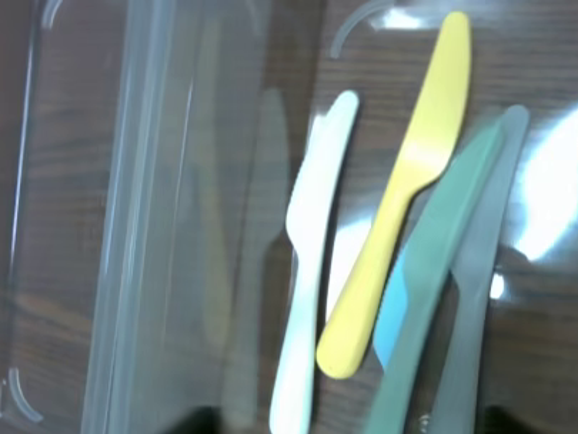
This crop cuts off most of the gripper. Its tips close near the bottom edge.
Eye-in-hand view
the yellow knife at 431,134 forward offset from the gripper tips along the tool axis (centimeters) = 13.6
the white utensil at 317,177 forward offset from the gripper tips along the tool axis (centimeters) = 14.1
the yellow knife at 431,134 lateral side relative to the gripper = right
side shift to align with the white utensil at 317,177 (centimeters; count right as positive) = -1.3
